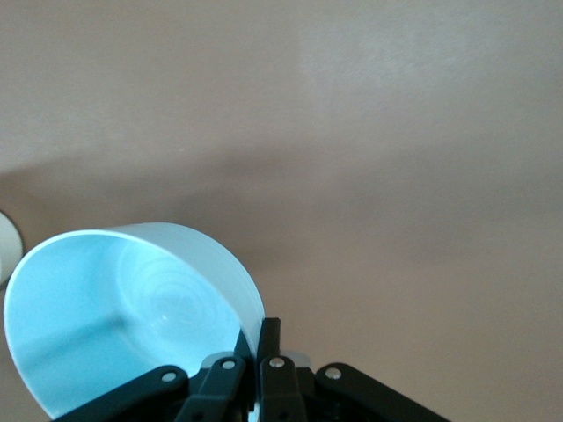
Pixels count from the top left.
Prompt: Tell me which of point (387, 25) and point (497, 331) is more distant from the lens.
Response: Farther: point (497, 331)

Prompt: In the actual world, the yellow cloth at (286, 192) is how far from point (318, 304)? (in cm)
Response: I can't see the yellow cloth here.

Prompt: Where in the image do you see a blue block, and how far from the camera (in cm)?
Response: I don't see a blue block.

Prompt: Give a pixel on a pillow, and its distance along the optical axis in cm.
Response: I can't find the pillow in this picture.

